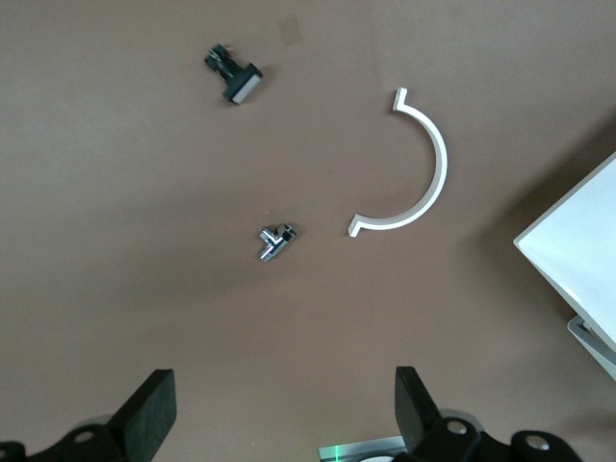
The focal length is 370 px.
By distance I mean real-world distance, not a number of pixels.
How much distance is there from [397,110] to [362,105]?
1.70 inches

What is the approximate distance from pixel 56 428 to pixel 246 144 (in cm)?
57.6

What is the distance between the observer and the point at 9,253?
521 millimetres

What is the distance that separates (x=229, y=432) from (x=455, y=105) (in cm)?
60.7

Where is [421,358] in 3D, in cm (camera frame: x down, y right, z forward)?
(19.1, 17.1, 57.6)

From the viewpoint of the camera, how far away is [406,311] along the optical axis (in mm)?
550

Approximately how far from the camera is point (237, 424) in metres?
0.62

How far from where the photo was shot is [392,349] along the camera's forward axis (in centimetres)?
57.1

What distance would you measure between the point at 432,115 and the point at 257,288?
13.00 inches

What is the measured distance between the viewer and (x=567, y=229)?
1.428 feet

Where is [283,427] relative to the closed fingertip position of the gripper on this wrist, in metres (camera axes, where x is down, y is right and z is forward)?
(0.259, -0.036, 0.455)

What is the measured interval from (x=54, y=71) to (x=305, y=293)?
0.42 meters

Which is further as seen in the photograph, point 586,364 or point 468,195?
point 586,364

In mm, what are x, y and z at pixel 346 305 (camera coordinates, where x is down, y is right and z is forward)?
(103, 51, 547)

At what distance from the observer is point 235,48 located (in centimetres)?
44.1

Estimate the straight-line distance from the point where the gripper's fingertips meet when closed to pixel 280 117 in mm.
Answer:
368

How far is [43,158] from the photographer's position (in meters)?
0.48

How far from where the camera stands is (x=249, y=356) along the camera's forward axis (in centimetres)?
57.5

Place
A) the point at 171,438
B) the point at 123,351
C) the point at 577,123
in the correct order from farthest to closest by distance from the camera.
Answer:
1. the point at 171,438
2. the point at 123,351
3. the point at 577,123

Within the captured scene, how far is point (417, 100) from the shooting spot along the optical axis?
0.46m

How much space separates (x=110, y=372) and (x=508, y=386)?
63.4 centimetres

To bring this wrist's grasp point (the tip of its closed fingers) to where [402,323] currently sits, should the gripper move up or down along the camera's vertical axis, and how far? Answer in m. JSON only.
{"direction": "down", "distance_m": 0.070}

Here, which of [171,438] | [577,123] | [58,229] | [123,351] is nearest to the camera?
[577,123]

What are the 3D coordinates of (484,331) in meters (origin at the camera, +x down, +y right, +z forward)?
(0.146, 0.263, 0.561)

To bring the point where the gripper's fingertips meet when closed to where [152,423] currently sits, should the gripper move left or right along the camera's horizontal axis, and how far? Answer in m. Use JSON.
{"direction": "left", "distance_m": 0.045}

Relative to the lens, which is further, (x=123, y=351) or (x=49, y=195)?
(x=123, y=351)

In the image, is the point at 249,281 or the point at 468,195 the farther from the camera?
the point at 249,281
